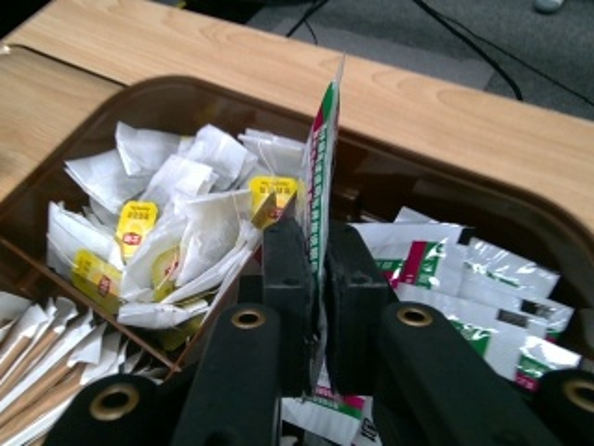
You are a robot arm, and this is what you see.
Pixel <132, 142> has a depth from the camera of 0.23 m.
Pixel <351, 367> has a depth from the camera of 0.08 m.
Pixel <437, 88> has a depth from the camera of 0.28 m.
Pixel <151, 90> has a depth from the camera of 0.23 m.
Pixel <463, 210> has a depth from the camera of 0.19 m.
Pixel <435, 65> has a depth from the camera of 1.24 m.
